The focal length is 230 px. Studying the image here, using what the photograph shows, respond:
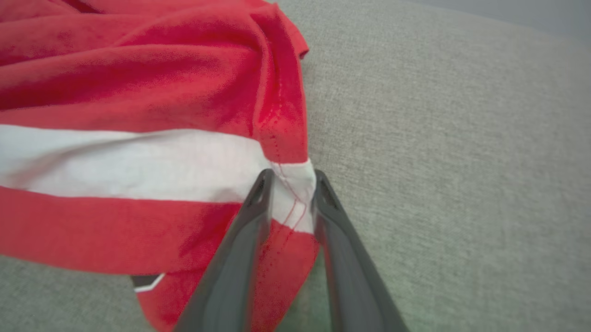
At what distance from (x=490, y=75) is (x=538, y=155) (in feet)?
0.21

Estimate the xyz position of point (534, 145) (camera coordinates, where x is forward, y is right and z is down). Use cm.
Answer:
(12.0, 13.4, -1.0)

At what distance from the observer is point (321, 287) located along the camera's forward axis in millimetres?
86

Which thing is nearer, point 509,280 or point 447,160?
point 509,280

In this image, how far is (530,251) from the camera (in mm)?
92

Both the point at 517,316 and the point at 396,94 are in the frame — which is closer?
the point at 517,316

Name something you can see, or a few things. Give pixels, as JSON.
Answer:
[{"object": "hem", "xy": [282, 138]}]

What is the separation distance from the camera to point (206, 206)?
93 millimetres

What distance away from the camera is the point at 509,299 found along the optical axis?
0.08m

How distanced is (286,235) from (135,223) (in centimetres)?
6.1

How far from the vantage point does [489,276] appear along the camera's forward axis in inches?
3.45

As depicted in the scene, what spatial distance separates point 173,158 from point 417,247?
0.11 metres

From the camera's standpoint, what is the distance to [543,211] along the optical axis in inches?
3.98

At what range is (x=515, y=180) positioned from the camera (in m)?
0.11

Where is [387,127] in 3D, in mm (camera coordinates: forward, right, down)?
(123, 51, -20)

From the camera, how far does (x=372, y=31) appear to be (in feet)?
0.57

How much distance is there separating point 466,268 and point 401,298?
31 mm
